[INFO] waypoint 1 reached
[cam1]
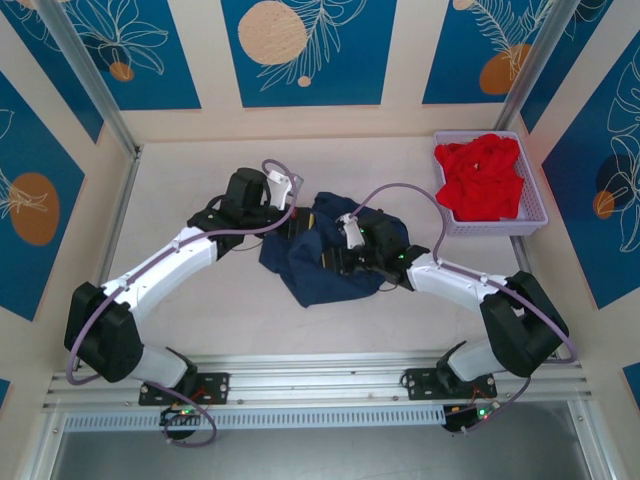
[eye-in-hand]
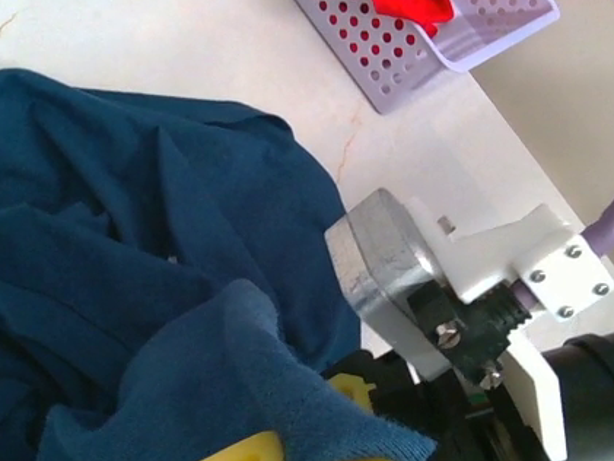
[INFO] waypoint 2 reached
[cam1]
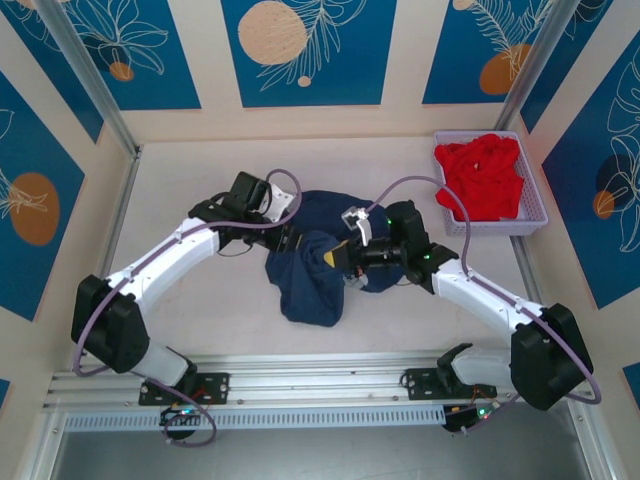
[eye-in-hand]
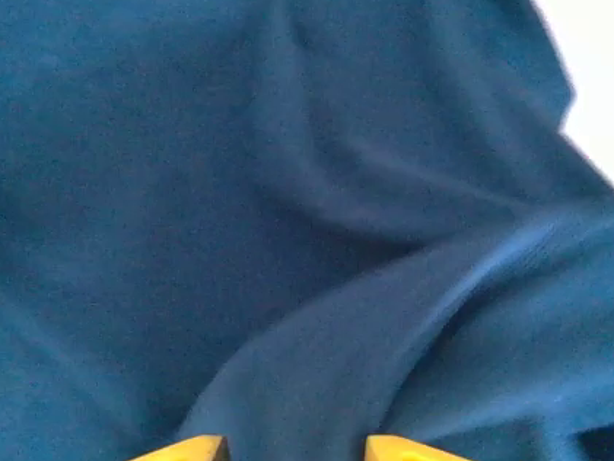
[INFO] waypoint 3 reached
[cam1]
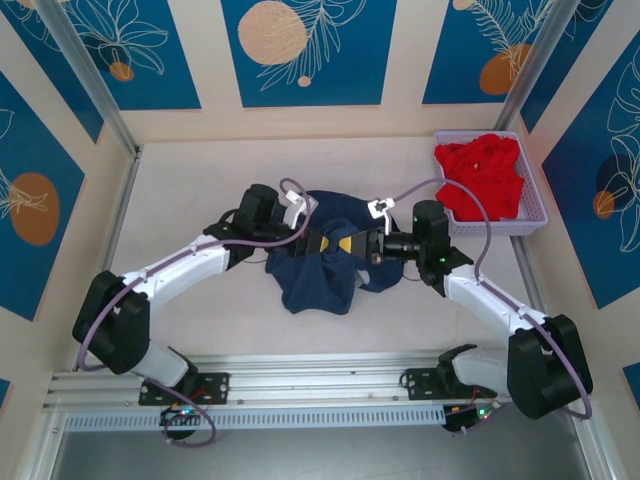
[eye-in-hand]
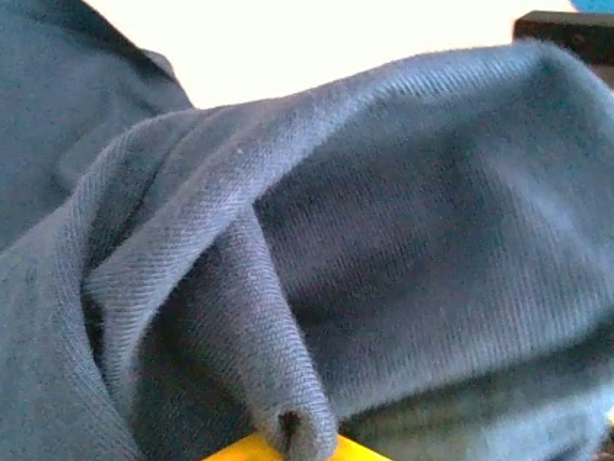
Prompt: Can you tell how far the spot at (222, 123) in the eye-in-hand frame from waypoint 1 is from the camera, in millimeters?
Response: Somewhere near 387 mm.

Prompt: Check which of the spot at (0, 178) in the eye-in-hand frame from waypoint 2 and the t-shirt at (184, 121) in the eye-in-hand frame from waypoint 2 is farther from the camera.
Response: It's the t-shirt at (184, 121) in the eye-in-hand frame from waypoint 2.

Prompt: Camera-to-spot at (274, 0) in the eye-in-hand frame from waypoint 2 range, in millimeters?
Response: It's 262 mm away.

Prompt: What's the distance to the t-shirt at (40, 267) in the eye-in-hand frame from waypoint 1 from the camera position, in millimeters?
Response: I'd say 242 mm.

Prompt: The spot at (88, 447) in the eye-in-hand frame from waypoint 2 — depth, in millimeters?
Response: I'd estimate 198 mm.

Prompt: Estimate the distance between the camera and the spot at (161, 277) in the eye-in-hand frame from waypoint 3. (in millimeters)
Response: Maybe 78 mm.

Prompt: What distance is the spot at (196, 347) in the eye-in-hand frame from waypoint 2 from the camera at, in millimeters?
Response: It's about 218 mm away.

